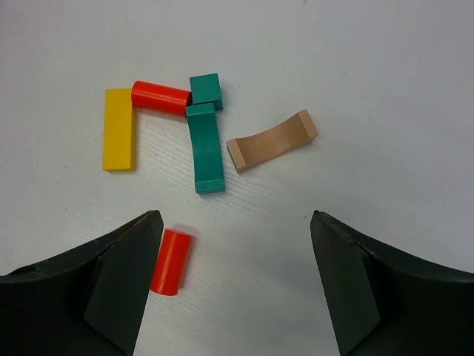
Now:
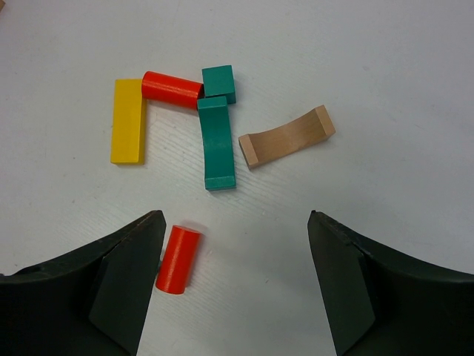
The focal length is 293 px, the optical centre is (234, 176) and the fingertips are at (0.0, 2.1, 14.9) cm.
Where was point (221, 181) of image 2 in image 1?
[210, 184]
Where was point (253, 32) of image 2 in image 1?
[238, 41]
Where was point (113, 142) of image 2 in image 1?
[105, 150]
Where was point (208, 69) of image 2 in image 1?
[195, 77]
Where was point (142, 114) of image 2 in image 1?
[132, 122]
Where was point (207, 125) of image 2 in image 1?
[195, 131]
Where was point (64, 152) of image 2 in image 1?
[56, 161]
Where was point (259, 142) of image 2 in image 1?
[246, 146]
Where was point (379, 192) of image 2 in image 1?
[362, 191]
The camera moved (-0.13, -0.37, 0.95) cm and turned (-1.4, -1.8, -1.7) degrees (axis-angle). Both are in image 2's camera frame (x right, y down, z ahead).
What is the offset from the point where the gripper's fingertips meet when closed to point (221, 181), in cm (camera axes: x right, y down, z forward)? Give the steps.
In image 1: (210, 184)
Lens distortion: small
With the camera's turn undone = (210, 184) rotated by (1.4, 1.8, 1.7) degrees = (219, 176)
Disparity in y = 176 - 181 = -5 px, too small to triangulate
Estimated depth: about 23.2 cm
Right of the camera = (x - centre x) * depth / focal length = (221 - 234) * 23.2 / 293 = -1.0 cm
Down from the camera = (y - centre y) * depth / focal length = (181 - 176) * 23.2 / 293 = 0.4 cm
Offset = (right, down, depth) - fingertips = (-1.0, 0.4, 23.2) - (0.0, 2.1, 14.9) = (-1.0, -1.7, 8.3) cm
Between the fingers? no
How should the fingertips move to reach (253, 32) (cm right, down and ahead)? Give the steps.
In image 1: (238, 41)
Lens distortion: small
With the camera's turn undone = (238, 41) rotated by (1.4, 1.8, 1.7) degrees = (251, 32)
Disparity in x = 251 - 253 = -2 px, too small to triangulate
Estimated depth: about 26.9 cm
Right of the camera: about 1.8 cm
Down from the camera: about -13.4 cm
Offset = (right, down, depth) - fingertips = (1.8, -13.4, 26.9) - (0.0, 2.1, 14.9) = (1.8, -15.5, 12.0) cm
Between the fingers? no
